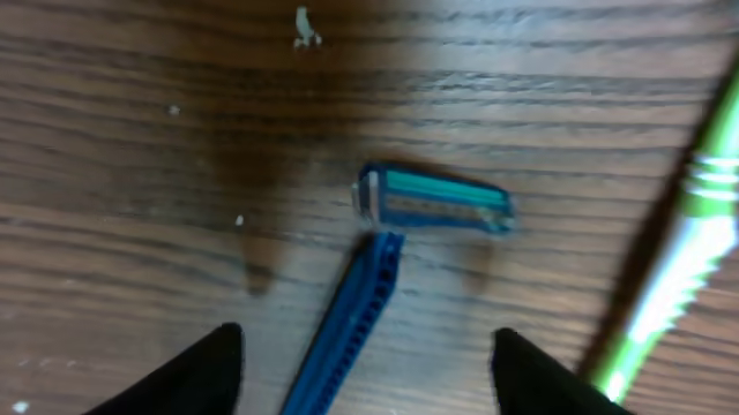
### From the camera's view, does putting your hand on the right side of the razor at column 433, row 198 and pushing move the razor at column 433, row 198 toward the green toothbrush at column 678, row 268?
no

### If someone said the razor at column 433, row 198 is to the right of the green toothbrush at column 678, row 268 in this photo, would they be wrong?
yes

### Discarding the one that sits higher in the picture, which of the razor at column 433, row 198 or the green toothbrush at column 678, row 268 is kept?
the green toothbrush

